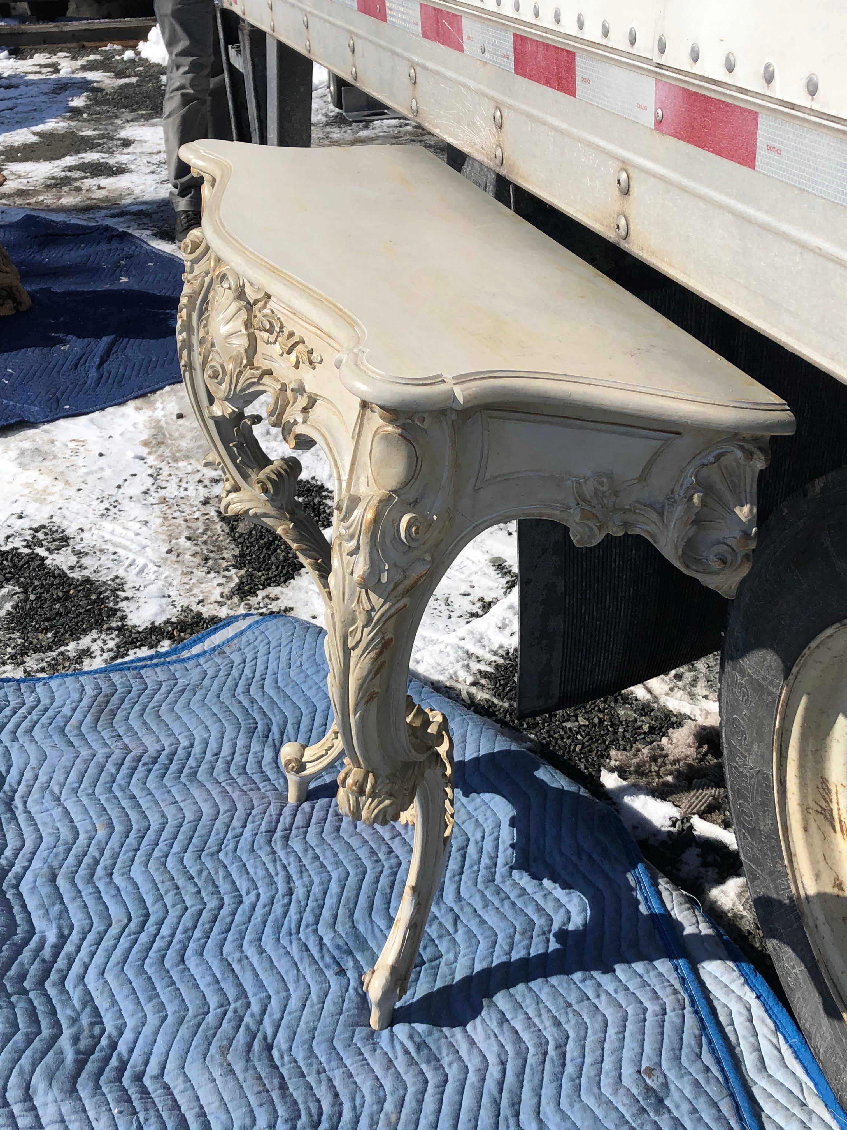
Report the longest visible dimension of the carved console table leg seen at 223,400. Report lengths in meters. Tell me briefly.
0.9 m, roughly.
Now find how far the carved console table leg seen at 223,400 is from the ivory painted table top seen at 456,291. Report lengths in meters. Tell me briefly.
I'd say 0.4 m.
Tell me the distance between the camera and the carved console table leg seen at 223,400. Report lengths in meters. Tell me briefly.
2.0 m or so.
